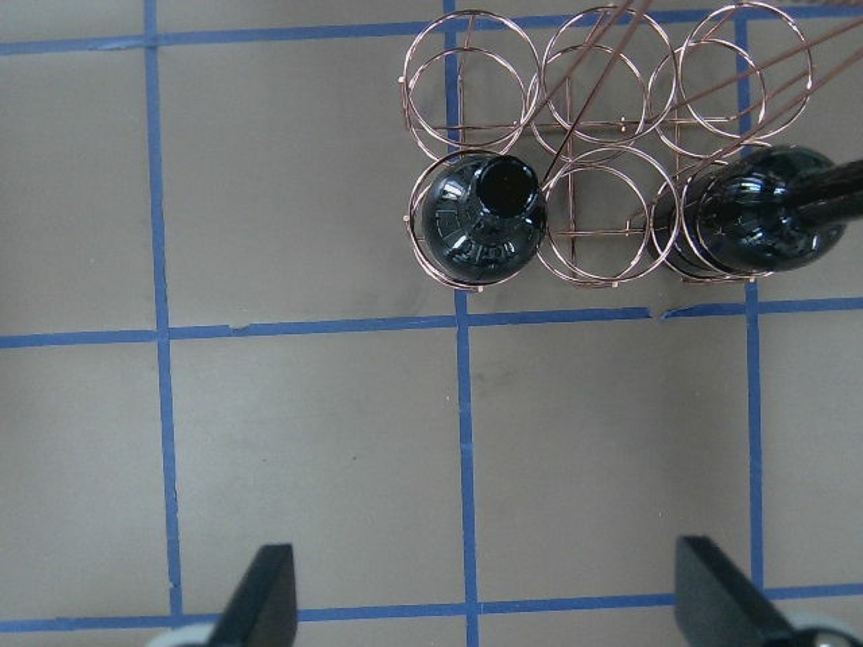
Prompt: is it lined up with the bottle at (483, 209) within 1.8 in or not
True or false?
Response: False

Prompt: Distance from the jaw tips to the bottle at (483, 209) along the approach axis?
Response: 11 cm

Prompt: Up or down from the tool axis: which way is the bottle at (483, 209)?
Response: Up

